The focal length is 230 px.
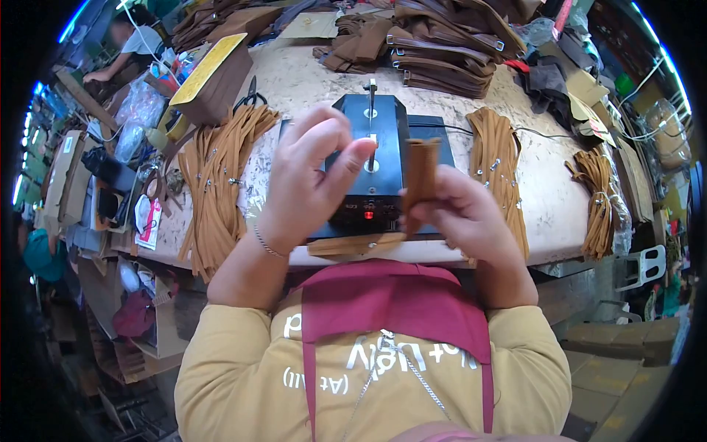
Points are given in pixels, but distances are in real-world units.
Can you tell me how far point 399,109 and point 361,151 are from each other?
0.710 ft

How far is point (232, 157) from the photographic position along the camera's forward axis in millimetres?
454

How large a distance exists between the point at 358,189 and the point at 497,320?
274 mm

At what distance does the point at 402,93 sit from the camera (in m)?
0.548

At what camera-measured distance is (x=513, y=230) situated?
0.435 m

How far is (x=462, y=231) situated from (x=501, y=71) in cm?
85.1

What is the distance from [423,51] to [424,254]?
0.508 meters

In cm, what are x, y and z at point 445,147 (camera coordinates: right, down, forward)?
(20.2, -16.6, 48.7)

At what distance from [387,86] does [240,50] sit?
47.5 centimetres

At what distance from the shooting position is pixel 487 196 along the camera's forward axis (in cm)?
19.2

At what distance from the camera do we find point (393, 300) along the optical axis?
0.795 feet

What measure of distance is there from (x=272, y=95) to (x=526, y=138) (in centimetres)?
77.7

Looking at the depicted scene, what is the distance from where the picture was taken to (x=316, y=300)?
0.248m

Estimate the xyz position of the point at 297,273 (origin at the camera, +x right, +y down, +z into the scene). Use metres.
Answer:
(-0.145, 0.129, 0.503)

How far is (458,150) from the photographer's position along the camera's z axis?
50.8 cm

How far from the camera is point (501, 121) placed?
46.0cm

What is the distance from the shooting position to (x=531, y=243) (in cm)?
46.4

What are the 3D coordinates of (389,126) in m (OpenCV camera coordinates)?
(0.045, -0.137, 0.319)
